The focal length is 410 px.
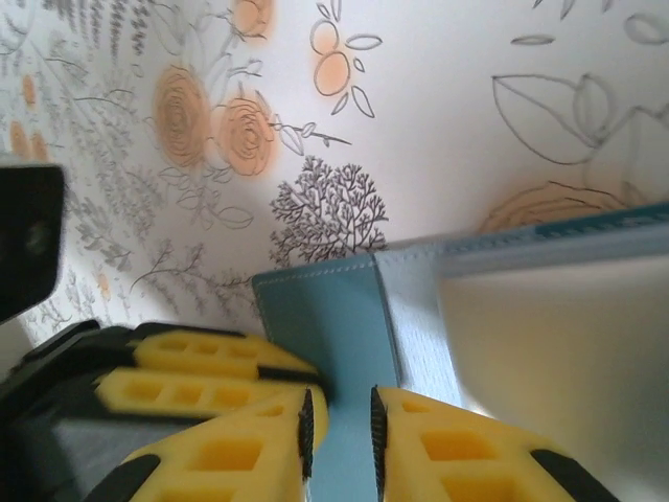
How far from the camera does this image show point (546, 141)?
3.33 inches

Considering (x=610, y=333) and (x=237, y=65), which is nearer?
(x=610, y=333)

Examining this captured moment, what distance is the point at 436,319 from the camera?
4.31 inches

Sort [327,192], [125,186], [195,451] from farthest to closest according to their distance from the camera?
[125,186]
[327,192]
[195,451]

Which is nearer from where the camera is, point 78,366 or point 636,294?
point 636,294

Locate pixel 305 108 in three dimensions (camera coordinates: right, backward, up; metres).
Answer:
(-0.010, -0.123, 0.043)

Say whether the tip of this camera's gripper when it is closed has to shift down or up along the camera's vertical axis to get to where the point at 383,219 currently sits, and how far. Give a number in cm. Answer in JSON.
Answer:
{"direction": "up", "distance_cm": 4.4}

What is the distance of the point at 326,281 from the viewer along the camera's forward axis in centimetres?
13.1

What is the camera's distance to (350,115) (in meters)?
0.113

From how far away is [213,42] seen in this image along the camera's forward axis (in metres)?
0.142

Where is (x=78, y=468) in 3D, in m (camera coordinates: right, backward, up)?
(-0.061, -0.095, -0.051)

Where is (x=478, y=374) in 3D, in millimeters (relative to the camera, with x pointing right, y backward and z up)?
(34, -97, -30)

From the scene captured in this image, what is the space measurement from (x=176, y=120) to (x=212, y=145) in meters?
0.026

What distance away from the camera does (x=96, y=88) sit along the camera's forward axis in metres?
0.203

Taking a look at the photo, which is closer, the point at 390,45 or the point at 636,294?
the point at 636,294

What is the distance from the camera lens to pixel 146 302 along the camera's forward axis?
0.721 feet

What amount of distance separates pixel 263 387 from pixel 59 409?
2.01 inches

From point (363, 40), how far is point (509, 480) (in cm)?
10.2

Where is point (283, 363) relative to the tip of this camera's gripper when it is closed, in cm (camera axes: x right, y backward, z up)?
(-1.9, -4.4, -0.2)

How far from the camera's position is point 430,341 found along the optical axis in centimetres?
11.2

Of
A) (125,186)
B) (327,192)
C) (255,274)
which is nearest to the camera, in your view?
(327,192)

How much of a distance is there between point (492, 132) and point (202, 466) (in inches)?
3.42

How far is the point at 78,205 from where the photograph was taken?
0.251 meters

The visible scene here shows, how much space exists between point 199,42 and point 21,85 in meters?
0.205

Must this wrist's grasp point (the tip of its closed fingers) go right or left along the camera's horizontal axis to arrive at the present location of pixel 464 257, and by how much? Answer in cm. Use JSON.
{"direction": "right", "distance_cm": 2.9}

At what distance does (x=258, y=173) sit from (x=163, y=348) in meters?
0.068

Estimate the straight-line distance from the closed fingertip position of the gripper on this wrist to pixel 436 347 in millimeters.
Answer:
33
